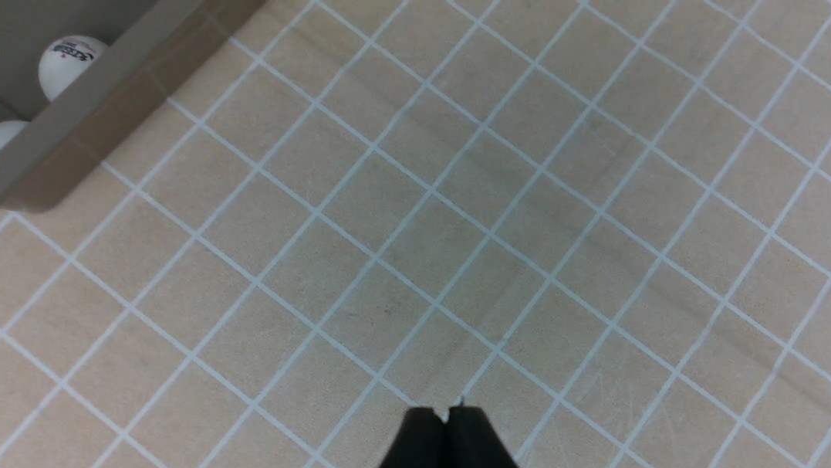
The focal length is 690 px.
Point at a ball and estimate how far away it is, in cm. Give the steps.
Position in the image: (74, 51)
Edges: (40, 83), (88, 37)
Size in pixels = √((88 − 40)² + (83 − 37)²) = 66 px
Actual size ≈ 3.0 cm
Depth = focal length × actual size / size in pixels = 690 × 3.0 / 66 = 31.4 cm
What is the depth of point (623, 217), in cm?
36.7
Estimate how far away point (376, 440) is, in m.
0.334
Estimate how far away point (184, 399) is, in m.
0.332
